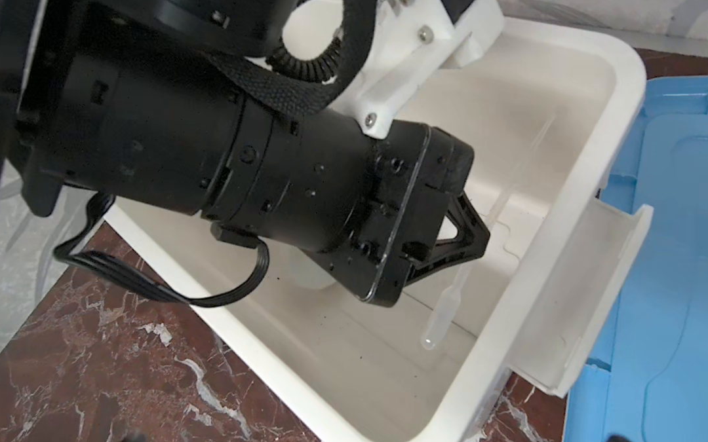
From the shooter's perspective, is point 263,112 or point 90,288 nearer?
point 263,112

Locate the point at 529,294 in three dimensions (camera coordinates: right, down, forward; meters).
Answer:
(0.075, 0.029, 0.189)

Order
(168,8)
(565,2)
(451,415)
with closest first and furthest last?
(168,8) → (451,415) → (565,2)

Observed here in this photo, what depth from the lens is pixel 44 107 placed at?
4.66 inches

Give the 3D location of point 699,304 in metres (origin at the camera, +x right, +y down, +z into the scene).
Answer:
(0.241, 0.054, 0.302)

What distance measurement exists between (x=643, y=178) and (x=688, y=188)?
0.03 meters

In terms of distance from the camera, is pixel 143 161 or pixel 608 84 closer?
pixel 143 161

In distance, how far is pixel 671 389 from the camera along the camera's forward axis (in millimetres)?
289

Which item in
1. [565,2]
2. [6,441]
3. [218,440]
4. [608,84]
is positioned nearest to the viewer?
[608,84]

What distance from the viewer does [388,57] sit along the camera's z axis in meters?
0.20

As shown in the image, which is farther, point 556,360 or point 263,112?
point 556,360

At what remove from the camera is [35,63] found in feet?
0.37

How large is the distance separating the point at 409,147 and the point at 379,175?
0.02 metres

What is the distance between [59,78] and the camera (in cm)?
11.6

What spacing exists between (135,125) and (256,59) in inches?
1.54

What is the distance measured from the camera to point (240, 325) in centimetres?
24.3

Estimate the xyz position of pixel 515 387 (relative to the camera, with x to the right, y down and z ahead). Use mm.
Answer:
(121, 116, 333)

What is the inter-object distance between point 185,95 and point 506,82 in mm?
226

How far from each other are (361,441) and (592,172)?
0.15 m

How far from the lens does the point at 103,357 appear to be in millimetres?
515

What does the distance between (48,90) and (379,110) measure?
0.11 m

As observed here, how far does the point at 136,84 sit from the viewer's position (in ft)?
0.41

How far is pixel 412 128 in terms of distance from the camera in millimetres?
168
